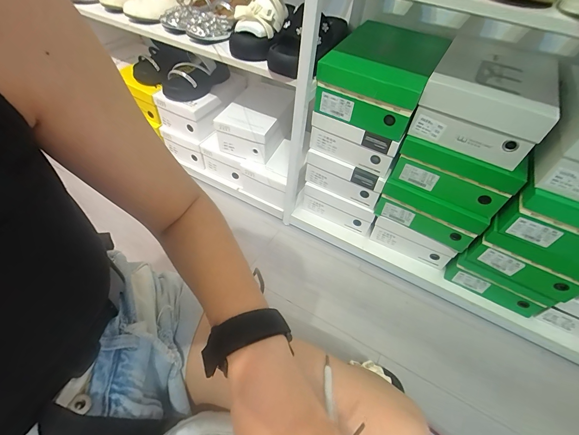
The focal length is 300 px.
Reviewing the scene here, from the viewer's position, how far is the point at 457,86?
55.9 centimetres

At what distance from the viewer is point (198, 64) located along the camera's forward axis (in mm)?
878

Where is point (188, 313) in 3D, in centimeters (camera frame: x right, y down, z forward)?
(-12.4, 11.8, 36.8)

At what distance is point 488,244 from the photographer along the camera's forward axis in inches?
26.39

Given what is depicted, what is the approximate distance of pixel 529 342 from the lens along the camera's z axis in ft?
2.491

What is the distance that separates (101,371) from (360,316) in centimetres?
65.3

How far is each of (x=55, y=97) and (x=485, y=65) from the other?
75.2cm

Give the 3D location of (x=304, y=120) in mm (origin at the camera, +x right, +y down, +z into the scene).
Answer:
(37, -242, 737)

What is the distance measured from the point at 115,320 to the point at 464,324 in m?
0.834

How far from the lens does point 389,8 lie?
2.329 feet

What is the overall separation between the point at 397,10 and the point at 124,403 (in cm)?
88.2

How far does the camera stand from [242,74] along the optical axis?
3.229ft

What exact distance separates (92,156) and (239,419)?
0.196 m

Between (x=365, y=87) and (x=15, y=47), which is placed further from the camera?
(x=365, y=87)

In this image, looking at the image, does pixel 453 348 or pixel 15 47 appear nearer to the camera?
pixel 15 47

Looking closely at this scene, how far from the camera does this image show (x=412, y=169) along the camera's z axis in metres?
0.690

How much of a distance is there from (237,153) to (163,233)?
2.130 ft

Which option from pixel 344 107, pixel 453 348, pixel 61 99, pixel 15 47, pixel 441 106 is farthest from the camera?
pixel 453 348

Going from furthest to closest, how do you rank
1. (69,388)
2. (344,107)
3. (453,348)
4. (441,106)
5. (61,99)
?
(453,348) > (344,107) > (441,106) > (69,388) > (61,99)

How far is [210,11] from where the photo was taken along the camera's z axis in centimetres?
73.9

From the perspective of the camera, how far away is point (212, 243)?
0.270 metres

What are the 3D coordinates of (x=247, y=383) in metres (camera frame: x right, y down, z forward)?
(-0.029, 0.113, 0.202)

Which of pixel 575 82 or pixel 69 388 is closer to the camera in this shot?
pixel 69 388
